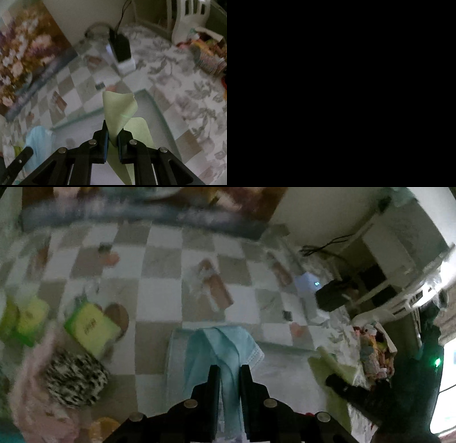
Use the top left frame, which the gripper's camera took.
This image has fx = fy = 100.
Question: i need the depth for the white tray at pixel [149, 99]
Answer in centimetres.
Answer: 21.8

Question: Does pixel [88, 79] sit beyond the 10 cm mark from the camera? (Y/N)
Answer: Y

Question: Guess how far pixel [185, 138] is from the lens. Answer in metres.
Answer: 0.154

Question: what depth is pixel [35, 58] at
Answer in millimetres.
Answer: 281

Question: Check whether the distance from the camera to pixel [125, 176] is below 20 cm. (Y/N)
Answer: Y

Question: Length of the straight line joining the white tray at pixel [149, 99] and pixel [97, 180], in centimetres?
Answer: 23.1

